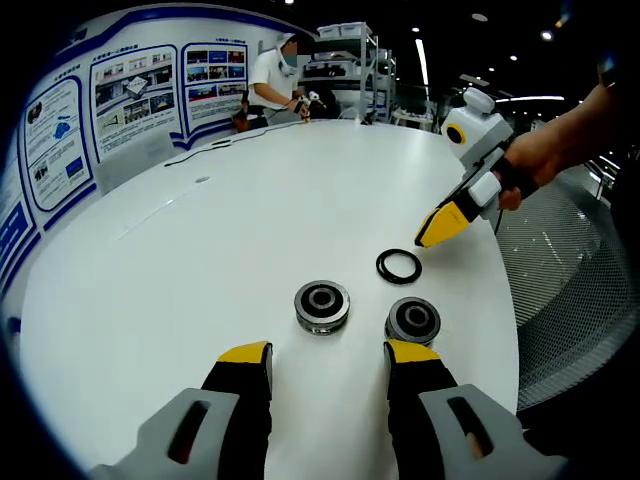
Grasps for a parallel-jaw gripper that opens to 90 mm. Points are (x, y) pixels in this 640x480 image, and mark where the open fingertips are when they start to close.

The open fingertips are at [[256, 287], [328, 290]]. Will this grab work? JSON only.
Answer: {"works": false, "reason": "finger_hits_object"}

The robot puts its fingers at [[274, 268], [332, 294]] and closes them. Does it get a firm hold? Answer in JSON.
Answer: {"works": false, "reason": "finger_hits_object"}

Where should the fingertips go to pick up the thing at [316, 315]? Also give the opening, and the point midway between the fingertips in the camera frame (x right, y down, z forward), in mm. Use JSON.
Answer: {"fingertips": [[282, 310], [362, 309]], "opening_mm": 64, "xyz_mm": [-2, 52, 163]}

